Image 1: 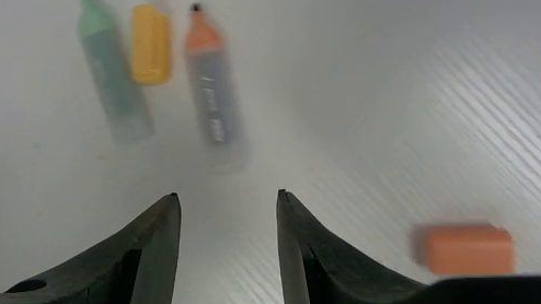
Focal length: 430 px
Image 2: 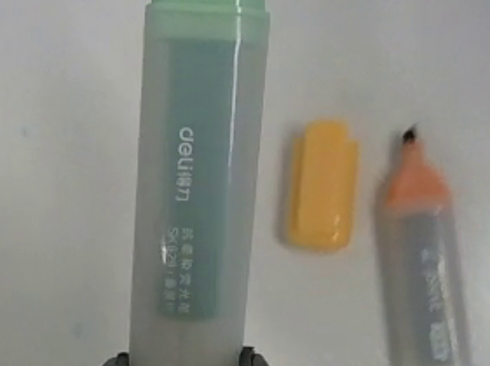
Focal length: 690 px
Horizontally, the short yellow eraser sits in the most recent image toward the right.
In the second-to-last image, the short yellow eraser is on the left.
